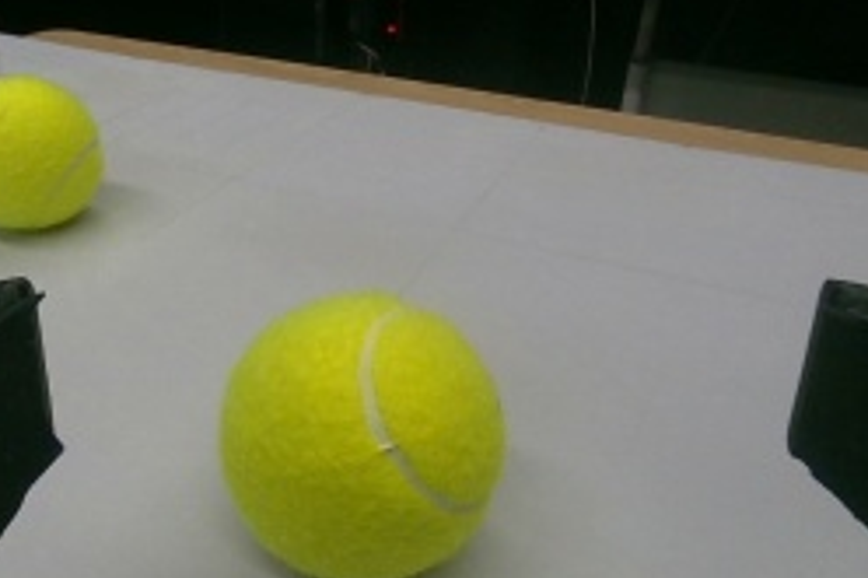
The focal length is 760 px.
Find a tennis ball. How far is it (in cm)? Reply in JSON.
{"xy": [365, 429], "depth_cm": 14.9}
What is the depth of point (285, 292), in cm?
29.5
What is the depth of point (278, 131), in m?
0.440
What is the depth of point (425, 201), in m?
0.363
